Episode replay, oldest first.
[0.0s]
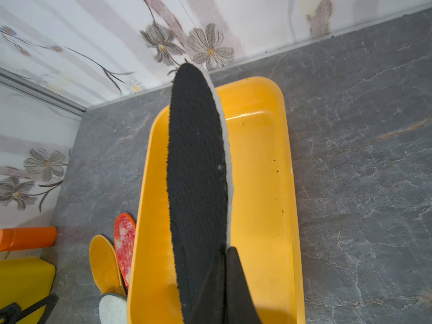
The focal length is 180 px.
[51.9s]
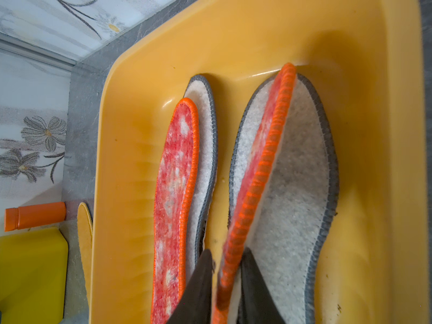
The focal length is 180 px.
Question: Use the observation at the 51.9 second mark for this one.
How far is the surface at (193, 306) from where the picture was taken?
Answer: Depth: 6.4 centimeters.

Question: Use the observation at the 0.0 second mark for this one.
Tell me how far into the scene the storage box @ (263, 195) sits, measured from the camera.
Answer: About 28.7 centimeters.

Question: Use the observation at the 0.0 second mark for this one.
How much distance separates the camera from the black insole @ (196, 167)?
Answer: 11.2 centimeters from the camera.

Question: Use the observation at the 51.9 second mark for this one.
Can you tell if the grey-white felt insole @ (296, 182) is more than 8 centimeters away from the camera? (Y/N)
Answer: Y

